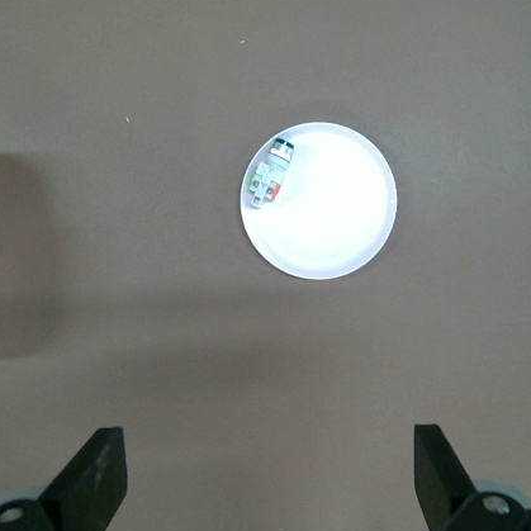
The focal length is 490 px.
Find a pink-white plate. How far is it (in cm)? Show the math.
Position in the image: (337, 222)
Endpoints: (240, 200), (397, 200)
Size in pixels = 397 - 240 = 157 px
True size: about 18.6 cm
Distance = focal length * true size / size in pixels = 490 * 18.6 / 157 = 58.1 cm
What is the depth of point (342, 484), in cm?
62.4
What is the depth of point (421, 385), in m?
0.610
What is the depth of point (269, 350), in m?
0.613
